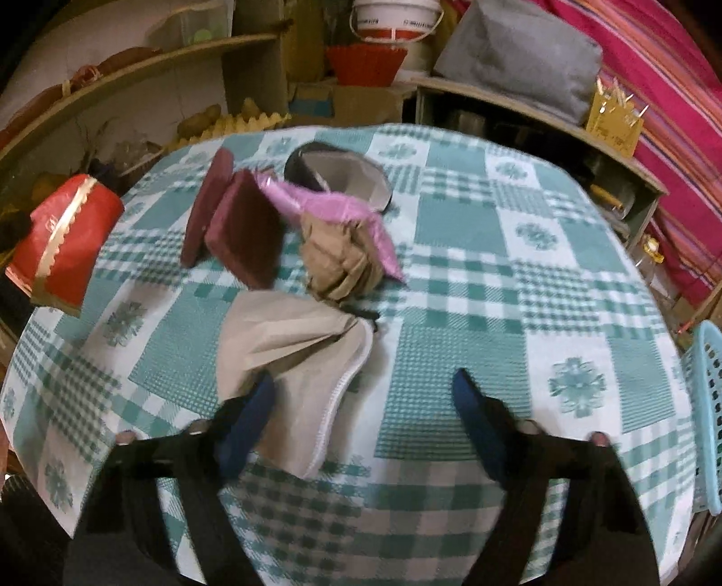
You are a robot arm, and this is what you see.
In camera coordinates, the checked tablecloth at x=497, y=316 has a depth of 16.4 centimeters.
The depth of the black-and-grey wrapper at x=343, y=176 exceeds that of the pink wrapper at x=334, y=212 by 3.0 centimeters.
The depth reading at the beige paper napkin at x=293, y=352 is 12.0 centimeters.
